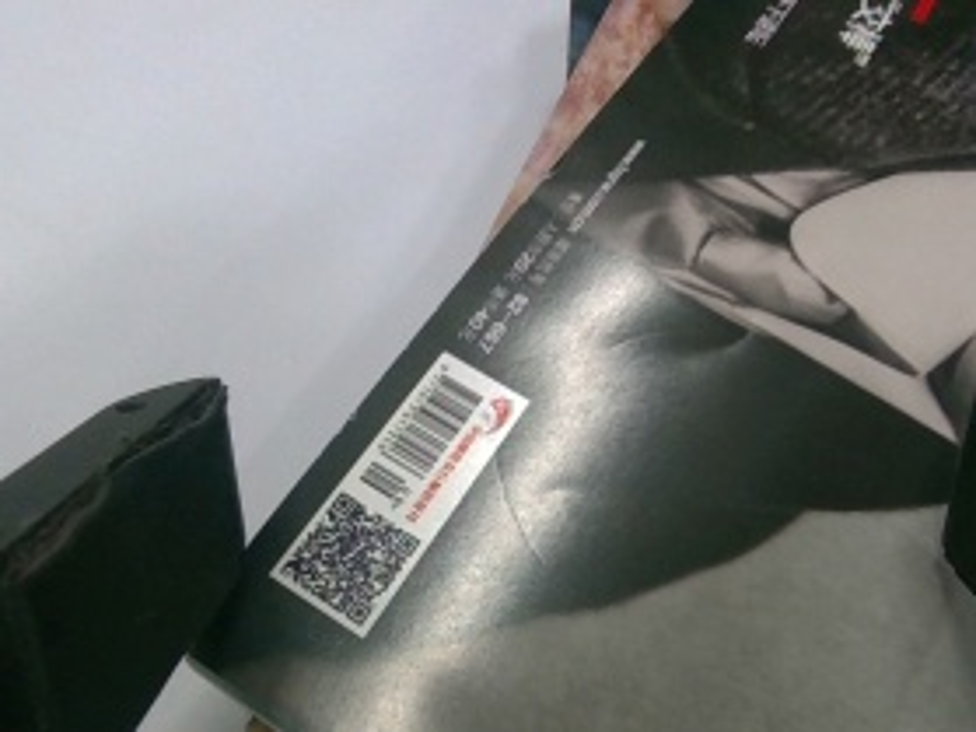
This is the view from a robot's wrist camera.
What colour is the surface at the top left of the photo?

It is a pale, slightly bluish white.

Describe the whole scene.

A glossy magazine with a dark, mostly black-and-white cover lies at an angle on a pale surface. A white sticker with a barcode and a QR code is near its edge, and part of another printed item shows from underneath. A black gripper finger comes in at the lower left, with another dark edge at the far right.

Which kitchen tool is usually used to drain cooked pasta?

A colander

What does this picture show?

It shows a close view of a glossy printed magazine on a pale surface, with a black gripper finger beside it.

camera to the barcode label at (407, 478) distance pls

10.4 cm

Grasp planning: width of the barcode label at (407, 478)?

1.4 cm

